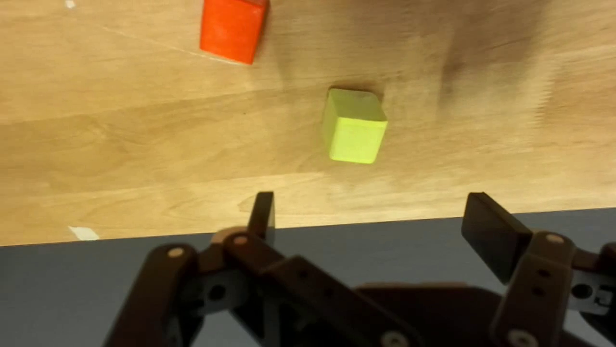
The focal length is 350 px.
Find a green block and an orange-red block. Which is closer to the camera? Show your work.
Green block: at (353, 117), depth ≈ 19.6 cm
Orange-red block: at (232, 23), depth ≈ 17.2 cm
Compare the depths: 17.2 < 19.6
Closer: orange-red block
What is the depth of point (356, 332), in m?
0.070
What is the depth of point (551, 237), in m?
0.117
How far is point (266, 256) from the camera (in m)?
0.105
